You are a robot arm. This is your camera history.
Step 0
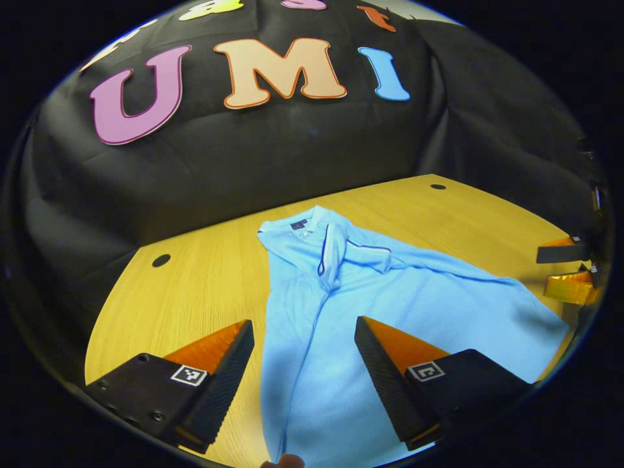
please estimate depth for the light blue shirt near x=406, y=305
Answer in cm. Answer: 22.4cm.
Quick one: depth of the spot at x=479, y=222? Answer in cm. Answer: 35.5cm.
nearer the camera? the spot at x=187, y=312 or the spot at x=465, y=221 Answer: The spot at x=187, y=312.
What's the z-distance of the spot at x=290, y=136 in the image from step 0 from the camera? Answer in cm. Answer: 48.2cm.
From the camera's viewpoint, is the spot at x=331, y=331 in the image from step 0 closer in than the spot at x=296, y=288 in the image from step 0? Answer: Yes.
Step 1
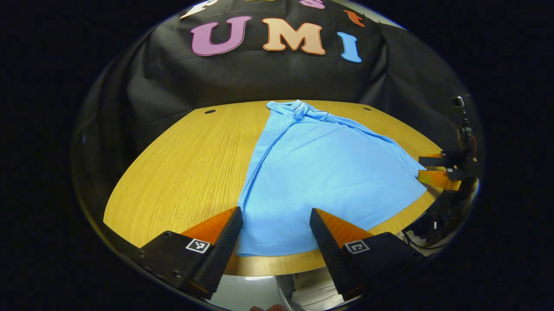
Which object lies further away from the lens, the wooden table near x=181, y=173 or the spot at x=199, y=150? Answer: The spot at x=199, y=150.
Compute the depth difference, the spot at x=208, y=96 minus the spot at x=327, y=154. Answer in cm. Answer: 32.8cm.
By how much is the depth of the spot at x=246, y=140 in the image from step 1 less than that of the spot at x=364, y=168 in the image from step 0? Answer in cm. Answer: 29.1cm.
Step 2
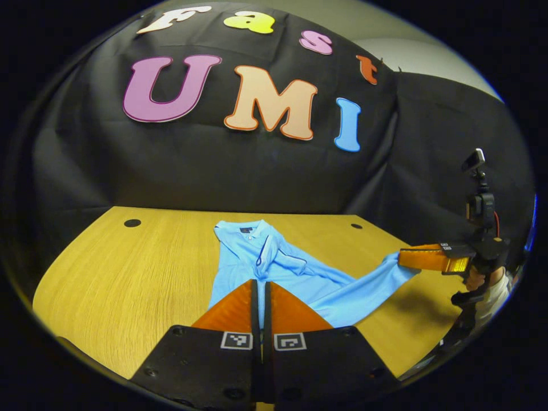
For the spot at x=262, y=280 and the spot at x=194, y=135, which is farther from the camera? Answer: The spot at x=194, y=135.
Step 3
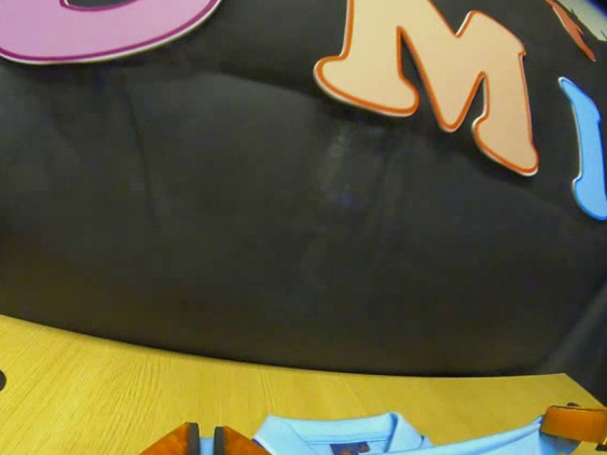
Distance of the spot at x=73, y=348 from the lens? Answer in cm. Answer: 27.4cm.
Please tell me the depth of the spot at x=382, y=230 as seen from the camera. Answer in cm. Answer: 34.8cm.
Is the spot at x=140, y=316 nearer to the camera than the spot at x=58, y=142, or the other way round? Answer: The spot at x=58, y=142.
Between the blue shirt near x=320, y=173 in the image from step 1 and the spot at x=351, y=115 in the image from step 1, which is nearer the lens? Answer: The blue shirt near x=320, y=173 in the image from step 1.
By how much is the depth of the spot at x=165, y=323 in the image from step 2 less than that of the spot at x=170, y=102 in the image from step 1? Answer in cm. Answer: 33.8cm.
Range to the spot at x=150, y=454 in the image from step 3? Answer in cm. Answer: 8.9cm.
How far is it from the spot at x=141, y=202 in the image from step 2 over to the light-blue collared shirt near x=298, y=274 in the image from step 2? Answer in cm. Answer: 55.2cm.
